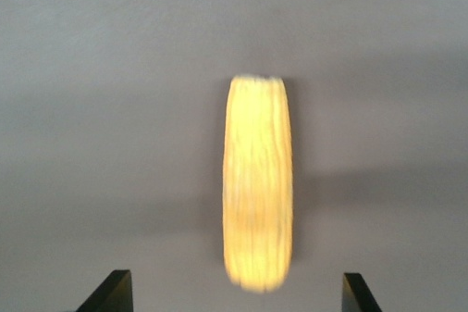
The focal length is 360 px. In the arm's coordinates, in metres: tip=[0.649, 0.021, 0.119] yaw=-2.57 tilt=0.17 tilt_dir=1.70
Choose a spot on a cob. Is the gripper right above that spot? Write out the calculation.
Cob: pixel (259, 181)
Going straight down, the gripper lands at: (255, 207)
Gap right in the picture ≈ 0.003 m
Gap up in the picture ≈ 0.018 m
Picture right, in the arm's axes = (cos(yaw), sin(yaw)) = (cos(-2.57), sin(-2.57)) = (-0.841, -0.541)
Picture up, in the arm's axes = (-sin(yaw), cos(yaw)) = (0.541, -0.841)
Move = gap right * picture right + gap up * picture up = 0.003 * (-0.841, -0.541) + 0.018 * (0.541, -0.841) = (0.007, -0.017) m
Goal = tip + move = (0.649, 0.021) + (0.007, -0.017) = (0.656, 0.004) m
Length of the move = sqrt(0.007^2 + (-0.017)^2) = 0.018 m
Lined up (within 0.02 m)? 0.018 < 0.02, so yes
